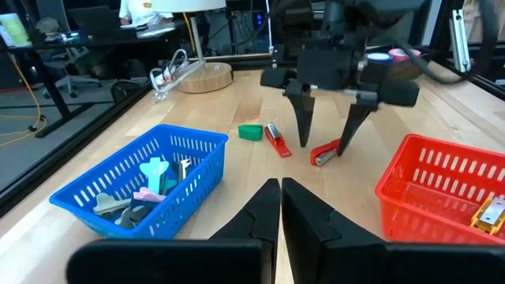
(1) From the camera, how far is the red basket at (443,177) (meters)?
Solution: 0.273
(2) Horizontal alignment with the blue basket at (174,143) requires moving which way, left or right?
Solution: left
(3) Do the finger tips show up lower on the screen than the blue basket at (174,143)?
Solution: yes
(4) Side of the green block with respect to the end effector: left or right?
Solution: left
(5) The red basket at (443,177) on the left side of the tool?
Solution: no
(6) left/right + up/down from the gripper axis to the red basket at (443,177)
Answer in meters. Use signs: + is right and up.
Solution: (0.193, -0.071)
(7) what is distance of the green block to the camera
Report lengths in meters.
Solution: 0.402
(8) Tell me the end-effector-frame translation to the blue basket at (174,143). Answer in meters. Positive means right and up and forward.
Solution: (-0.120, -0.062, 0.232)
